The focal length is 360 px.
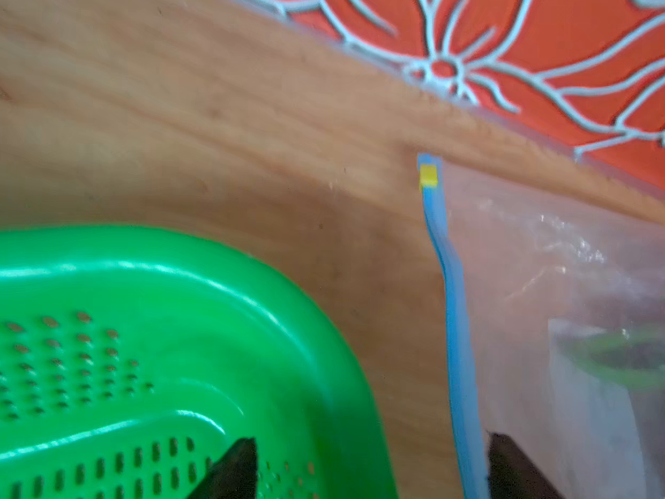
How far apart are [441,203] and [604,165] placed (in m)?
0.264

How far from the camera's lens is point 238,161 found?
23.0 cm

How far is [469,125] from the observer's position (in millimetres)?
288

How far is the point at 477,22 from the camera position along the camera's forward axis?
270 mm

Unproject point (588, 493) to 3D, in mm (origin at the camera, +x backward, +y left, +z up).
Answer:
(-191, -149, -132)

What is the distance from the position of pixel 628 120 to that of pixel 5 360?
1.391ft

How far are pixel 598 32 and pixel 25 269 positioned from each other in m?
0.350

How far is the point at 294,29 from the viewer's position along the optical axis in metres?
0.287

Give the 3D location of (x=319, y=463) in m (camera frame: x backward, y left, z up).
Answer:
(-0.100, 0.003, -0.055)

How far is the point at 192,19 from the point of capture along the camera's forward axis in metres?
0.264

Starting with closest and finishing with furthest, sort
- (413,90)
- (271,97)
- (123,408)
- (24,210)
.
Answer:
(123,408)
(24,210)
(271,97)
(413,90)

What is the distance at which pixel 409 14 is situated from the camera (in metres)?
0.281

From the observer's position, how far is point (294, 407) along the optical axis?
0.108 m

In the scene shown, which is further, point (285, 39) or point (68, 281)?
point (285, 39)

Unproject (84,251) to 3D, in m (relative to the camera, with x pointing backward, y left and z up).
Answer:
(-0.100, 0.062, -0.001)

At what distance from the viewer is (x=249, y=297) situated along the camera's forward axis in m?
0.105

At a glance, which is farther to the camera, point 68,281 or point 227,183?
point 227,183

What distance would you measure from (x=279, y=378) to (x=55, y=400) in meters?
0.088

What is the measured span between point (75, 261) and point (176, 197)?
0.119 meters

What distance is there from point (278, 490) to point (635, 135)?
15.33 inches

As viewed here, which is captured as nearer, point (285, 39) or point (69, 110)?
point (69, 110)

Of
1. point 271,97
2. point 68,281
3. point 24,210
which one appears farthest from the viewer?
point 271,97

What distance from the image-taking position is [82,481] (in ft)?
0.507
